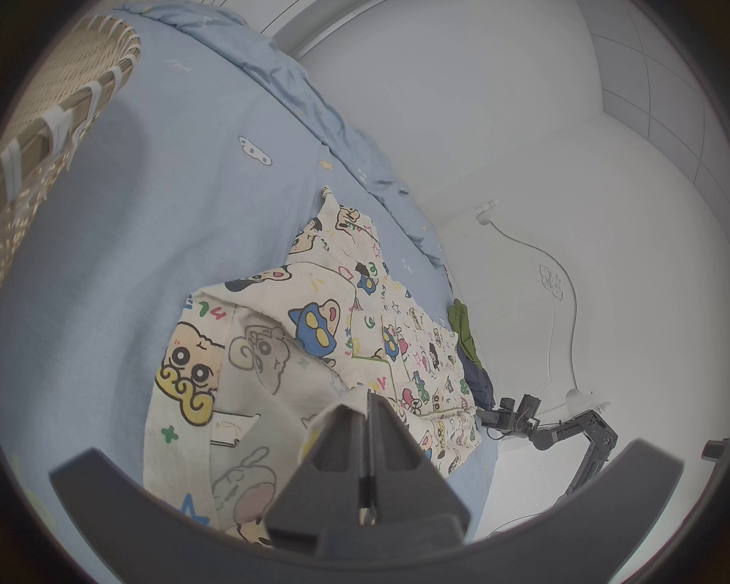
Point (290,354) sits 12 centimetres from the camera.
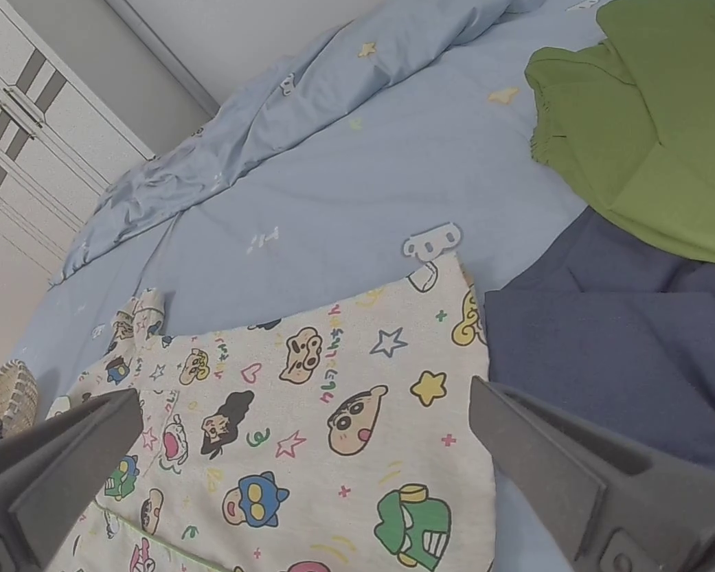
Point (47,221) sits 147 centimetres from the camera.
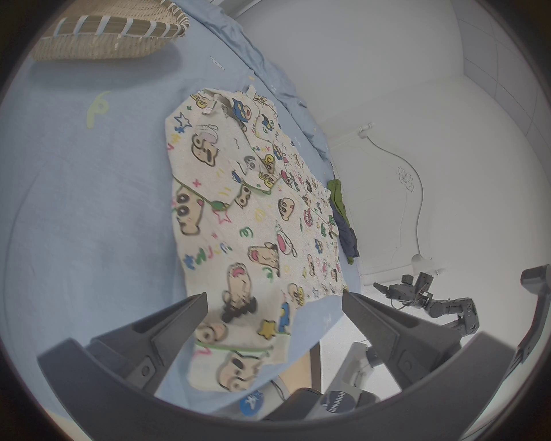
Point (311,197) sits 45 centimetres from the camera.
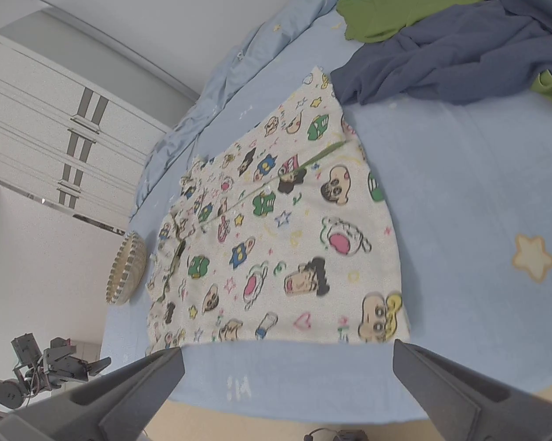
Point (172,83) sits 161 centimetres from the camera.
